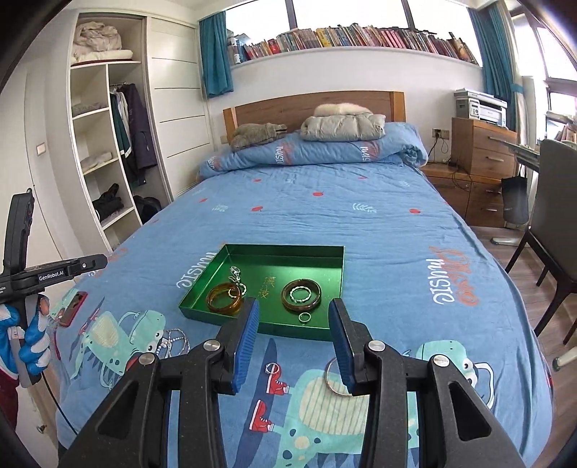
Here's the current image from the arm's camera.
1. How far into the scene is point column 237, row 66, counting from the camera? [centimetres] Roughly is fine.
147
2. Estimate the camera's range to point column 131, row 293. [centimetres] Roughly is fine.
47
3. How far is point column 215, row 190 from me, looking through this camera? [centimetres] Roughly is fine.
114
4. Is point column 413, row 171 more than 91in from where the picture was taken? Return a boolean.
false
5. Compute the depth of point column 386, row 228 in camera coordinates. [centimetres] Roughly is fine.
59
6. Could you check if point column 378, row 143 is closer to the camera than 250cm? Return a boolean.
true
